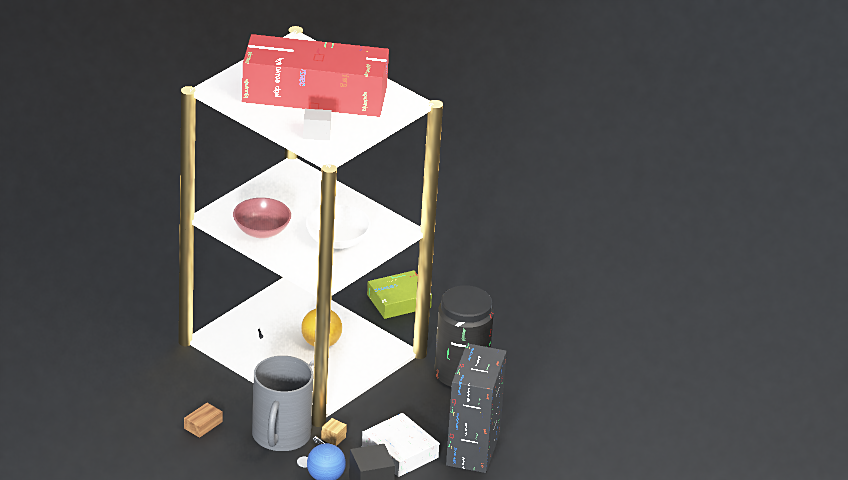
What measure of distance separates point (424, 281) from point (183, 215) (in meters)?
0.377

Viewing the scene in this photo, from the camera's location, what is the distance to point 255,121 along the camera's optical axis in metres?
4.936

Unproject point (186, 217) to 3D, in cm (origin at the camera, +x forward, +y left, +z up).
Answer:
(511.3, 35.4, 3.4)

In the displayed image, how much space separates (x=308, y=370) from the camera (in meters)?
5.057

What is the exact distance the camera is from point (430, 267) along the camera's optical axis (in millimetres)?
5162

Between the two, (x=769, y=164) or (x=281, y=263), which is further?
(x=769, y=164)

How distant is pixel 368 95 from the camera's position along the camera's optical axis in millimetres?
4940

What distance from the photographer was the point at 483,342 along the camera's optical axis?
5.160 metres

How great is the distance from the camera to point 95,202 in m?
5.547

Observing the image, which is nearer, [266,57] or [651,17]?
[266,57]

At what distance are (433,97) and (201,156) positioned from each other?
43.4cm

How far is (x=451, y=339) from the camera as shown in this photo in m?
5.150

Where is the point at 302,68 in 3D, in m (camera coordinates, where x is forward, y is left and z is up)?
(4.928, 0.174, 0.246)

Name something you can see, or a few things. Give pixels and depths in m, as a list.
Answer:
- bowl (262,217): 5.128 m

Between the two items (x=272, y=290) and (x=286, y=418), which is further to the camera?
(x=272, y=290)

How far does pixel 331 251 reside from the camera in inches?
194.06

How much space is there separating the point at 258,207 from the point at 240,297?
10.84 inches

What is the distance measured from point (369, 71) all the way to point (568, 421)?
635 mm
